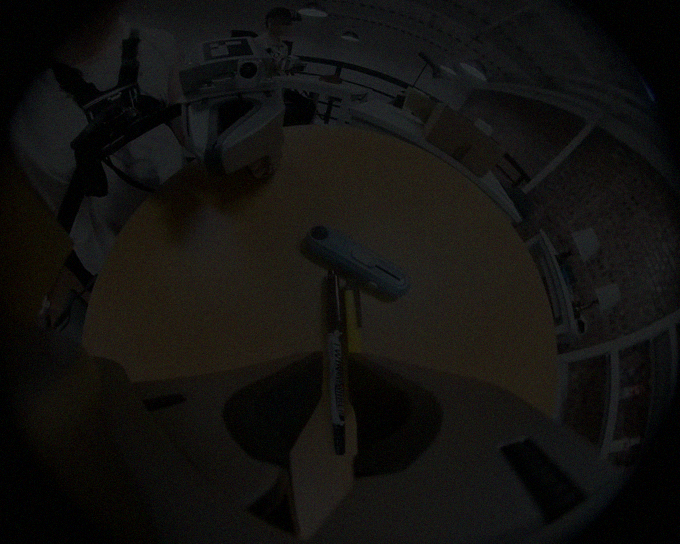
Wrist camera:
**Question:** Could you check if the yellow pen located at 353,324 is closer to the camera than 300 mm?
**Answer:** yes

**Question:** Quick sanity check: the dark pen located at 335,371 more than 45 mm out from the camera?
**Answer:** yes

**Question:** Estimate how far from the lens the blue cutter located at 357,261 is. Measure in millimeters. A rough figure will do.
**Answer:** 140

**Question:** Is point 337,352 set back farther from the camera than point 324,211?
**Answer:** no

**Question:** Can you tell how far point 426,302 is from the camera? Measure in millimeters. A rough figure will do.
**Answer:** 162

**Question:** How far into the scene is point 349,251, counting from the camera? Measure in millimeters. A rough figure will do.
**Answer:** 143

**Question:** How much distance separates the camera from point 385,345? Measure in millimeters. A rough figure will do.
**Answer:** 132

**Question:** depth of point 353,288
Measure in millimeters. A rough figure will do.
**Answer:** 139

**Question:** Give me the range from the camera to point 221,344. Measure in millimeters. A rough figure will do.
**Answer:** 104

